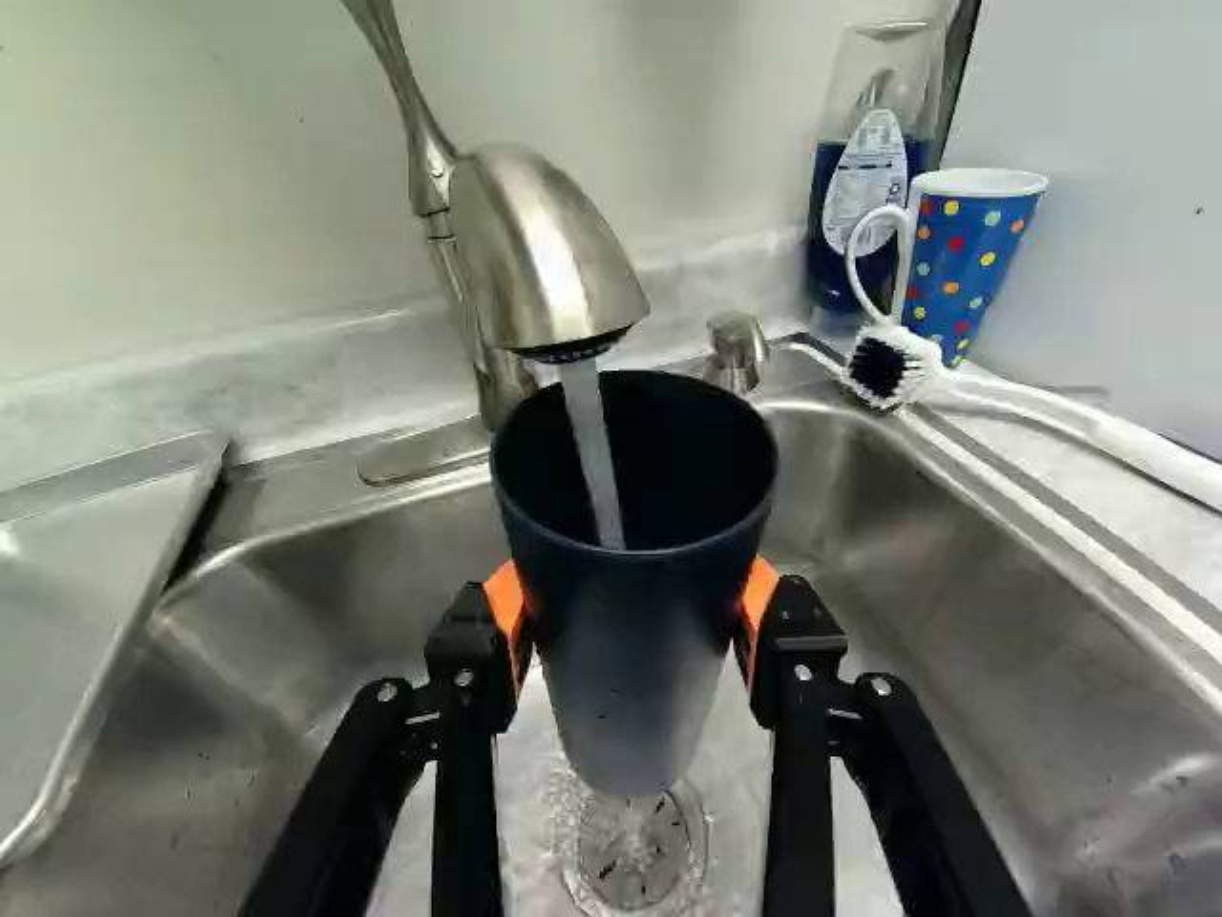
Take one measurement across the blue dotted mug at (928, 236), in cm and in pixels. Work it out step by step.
Real size ≈ 10.8 cm
Edge pixels: (874, 208), (1003, 275)
Size in pixels = sqrt((1003 - 874)^2 + (275 - 208)^2) = 145 px
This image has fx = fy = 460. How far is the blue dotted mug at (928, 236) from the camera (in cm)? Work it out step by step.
Depth = focal length * real size / size in pixels = 460 * 10.8 / 145 = 34.3 cm
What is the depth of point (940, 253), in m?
0.34
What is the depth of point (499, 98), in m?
0.34
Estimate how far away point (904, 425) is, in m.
0.35
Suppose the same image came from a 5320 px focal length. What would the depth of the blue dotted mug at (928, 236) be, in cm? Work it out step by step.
Depth = focal length * real size / size in pixels = 5320 * 10.8 / 145 = 396.2 cm
